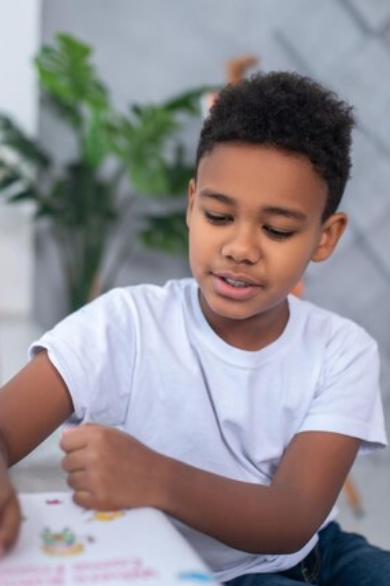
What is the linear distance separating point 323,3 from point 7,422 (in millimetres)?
2529

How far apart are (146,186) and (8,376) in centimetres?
117

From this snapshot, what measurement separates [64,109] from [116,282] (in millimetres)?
606

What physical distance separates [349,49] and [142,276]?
1.08 metres

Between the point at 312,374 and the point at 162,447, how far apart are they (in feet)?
0.59

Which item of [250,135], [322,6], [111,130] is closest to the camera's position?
[250,135]

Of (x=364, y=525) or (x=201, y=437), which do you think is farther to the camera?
(x=364, y=525)

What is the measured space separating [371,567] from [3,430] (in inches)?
17.6

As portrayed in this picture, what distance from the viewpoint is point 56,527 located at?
0.52m

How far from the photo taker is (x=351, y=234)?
3.01 meters

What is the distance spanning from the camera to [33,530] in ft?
1.67

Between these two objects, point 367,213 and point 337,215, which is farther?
point 367,213

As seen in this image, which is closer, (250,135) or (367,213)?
(250,135)

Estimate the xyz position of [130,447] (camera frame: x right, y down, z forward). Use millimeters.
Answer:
(-49, 118, 625)

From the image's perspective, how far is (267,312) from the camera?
0.94 m

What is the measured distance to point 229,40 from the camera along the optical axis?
2.84 m

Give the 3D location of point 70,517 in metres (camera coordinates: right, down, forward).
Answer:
(-0.08, 0.15, 0.55)

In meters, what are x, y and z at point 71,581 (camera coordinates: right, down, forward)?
(-0.07, 0.16, 0.44)

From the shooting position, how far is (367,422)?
85cm

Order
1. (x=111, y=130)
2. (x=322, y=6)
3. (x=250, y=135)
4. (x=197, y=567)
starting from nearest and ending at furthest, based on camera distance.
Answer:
(x=197, y=567)
(x=250, y=135)
(x=111, y=130)
(x=322, y=6)

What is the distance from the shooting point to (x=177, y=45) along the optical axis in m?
2.80

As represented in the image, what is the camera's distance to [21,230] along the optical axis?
8.48 ft

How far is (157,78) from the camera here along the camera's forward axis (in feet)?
9.15
